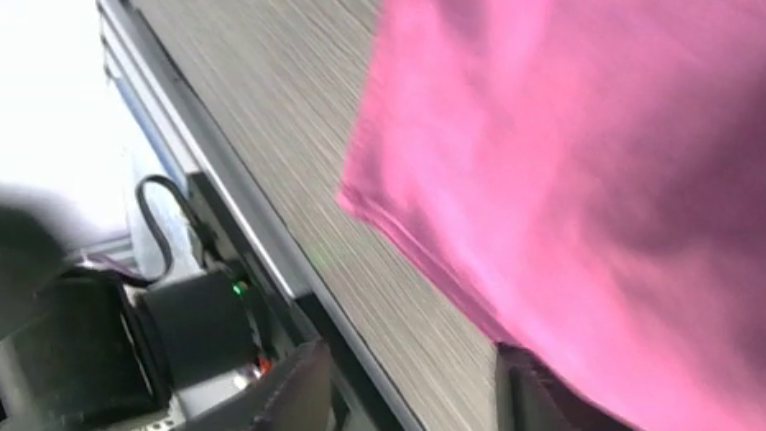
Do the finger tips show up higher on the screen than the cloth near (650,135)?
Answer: No.
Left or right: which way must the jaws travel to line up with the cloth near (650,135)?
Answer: Right.
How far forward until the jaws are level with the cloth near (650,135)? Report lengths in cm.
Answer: 3.5 cm.
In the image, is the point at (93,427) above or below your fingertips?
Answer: Below.
